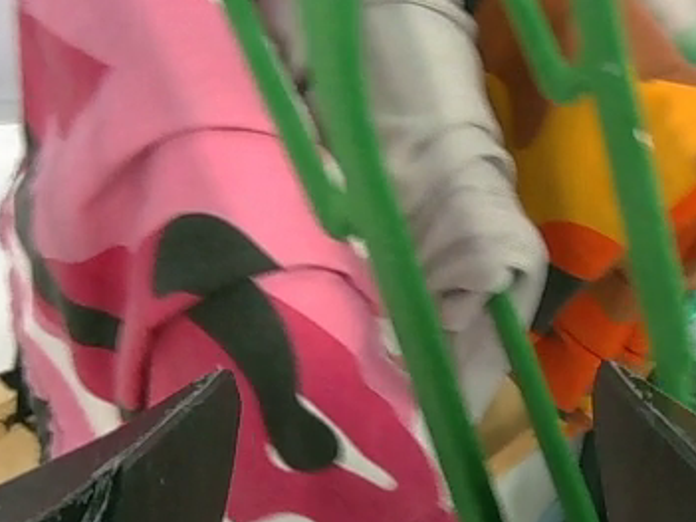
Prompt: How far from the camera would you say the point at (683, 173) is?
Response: The point at (683, 173) sits 24.6 centimetres from the camera.

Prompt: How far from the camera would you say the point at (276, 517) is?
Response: The point at (276, 517) sits 18.8 centimetres from the camera.

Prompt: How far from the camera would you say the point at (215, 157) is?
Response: The point at (215, 157) sits 21.4 centimetres from the camera.

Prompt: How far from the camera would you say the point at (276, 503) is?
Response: The point at (276, 503) sits 18.7 centimetres from the camera.

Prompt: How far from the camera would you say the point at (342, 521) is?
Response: The point at (342, 521) sits 17.8 centimetres from the camera.

